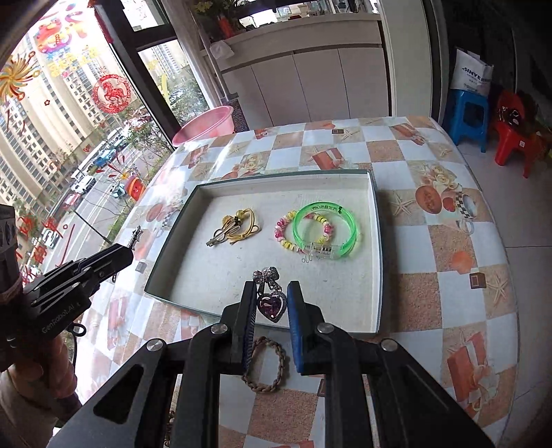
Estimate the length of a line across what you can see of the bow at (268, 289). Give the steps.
Real size ≈ 3.4 cm
Edge pixels: (263, 269), (276, 322)
Size in pixels = sqrt((276 - 263)^2 + (322 - 269)^2) = 55 px
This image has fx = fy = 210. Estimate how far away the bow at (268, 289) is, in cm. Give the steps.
Depth = focal length * real size / size in pixels = 210 * 3.4 / 55 = 13.0 cm
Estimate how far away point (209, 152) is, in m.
0.500
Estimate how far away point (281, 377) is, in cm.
17.9
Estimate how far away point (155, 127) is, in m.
1.032
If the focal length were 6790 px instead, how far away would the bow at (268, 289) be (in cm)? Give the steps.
Depth = focal length * real size / size in pixels = 6790 * 3.4 / 55 = 419.7 cm
